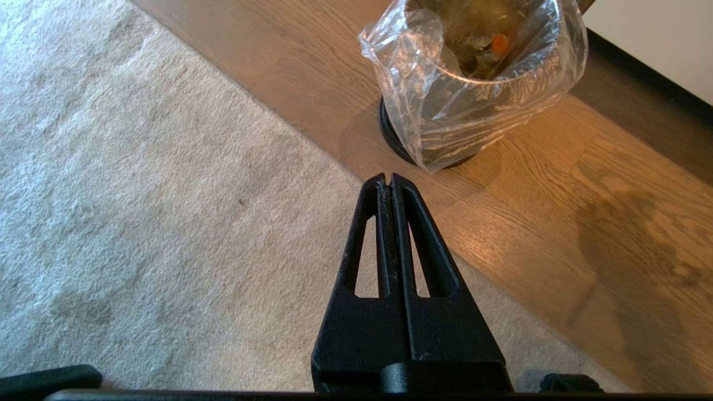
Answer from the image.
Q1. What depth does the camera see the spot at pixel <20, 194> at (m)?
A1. I'd estimate 0.741 m.

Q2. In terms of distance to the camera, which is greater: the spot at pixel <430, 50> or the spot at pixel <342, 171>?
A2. The spot at pixel <342, 171>.

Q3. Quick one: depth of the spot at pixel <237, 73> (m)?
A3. About 0.793 m.

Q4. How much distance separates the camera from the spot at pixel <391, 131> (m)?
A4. Estimated at 0.731 m.

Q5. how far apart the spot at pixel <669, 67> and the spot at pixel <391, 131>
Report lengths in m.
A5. They're about 0.498 m apart.

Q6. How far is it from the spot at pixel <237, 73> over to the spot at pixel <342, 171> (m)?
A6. 0.323 m or so.

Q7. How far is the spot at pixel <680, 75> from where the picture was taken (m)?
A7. 0.631 m, roughly.

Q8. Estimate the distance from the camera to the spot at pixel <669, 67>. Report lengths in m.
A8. Its depth is about 0.633 m.

